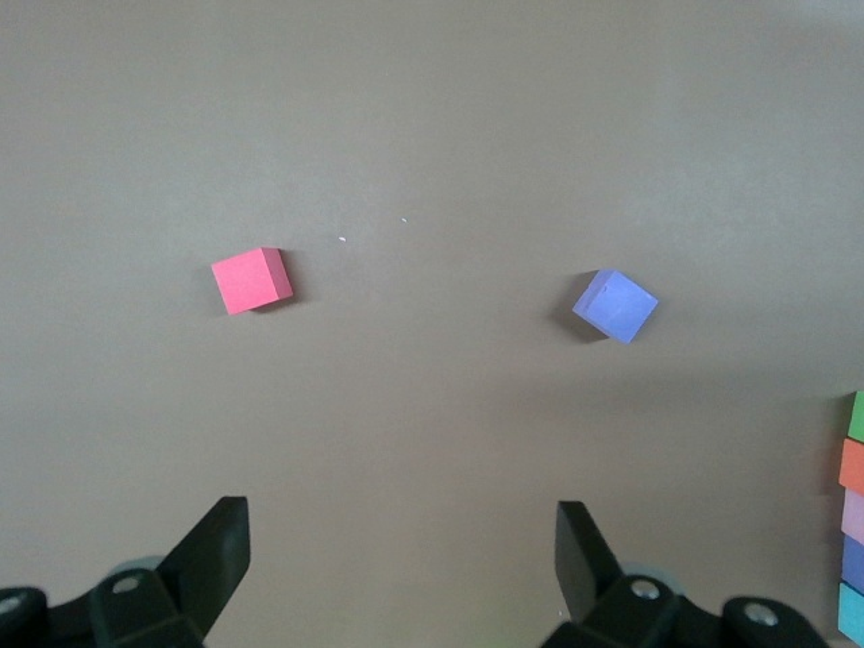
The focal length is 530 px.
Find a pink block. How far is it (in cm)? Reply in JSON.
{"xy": [250, 277], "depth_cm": 57.7}
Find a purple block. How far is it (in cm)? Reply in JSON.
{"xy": [616, 304], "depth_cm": 56.9}
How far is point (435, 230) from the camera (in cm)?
61.9
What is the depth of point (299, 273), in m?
0.627
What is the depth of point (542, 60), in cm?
59.2
